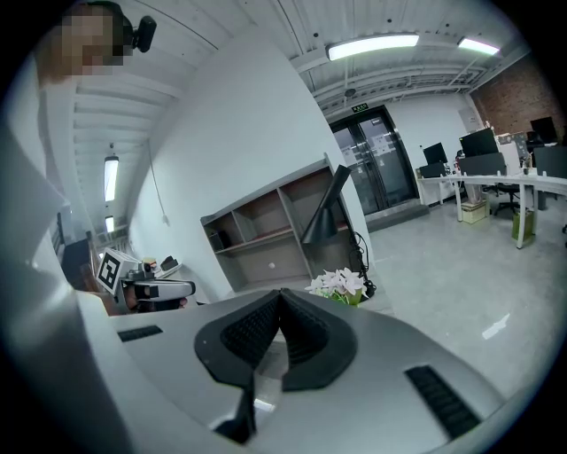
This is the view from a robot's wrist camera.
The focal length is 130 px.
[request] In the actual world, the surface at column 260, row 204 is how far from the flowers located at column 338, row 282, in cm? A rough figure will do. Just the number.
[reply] 63
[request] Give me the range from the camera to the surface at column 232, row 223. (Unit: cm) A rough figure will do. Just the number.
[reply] 92
